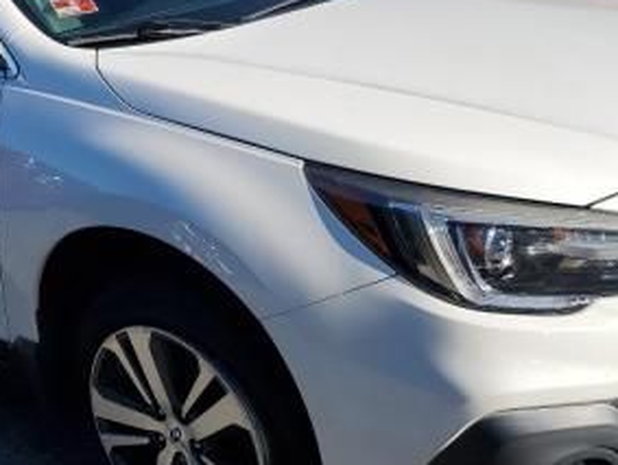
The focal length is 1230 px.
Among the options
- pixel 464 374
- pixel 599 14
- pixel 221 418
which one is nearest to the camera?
pixel 464 374

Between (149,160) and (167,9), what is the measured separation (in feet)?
2.20

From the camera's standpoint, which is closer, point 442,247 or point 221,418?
point 442,247

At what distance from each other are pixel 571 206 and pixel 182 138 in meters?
0.79

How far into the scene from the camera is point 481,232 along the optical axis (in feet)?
7.38

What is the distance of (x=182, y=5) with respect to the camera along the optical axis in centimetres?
313

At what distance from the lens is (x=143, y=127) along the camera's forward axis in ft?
8.51

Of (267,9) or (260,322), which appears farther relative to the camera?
(267,9)

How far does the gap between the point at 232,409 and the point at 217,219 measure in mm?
444

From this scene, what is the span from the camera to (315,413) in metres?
2.42

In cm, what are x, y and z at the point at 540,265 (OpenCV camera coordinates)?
(41, 6, 225)

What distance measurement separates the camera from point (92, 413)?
9.91ft

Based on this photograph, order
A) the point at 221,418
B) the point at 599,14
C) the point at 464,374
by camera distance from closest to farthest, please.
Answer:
the point at 464,374, the point at 221,418, the point at 599,14

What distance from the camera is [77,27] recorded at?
2.94 metres

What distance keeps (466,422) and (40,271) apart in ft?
3.72

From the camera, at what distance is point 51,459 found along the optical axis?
11.1 ft

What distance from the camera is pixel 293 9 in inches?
124

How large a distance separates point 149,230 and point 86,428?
3.04 ft

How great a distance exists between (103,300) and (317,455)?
642mm

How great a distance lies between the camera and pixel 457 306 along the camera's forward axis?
2226mm

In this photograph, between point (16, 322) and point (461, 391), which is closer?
point (461, 391)

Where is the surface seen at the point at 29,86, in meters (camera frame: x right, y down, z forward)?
(-0.64, -0.34, 2.80)

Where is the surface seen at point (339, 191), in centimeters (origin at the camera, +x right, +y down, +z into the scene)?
(6, -8, 233)
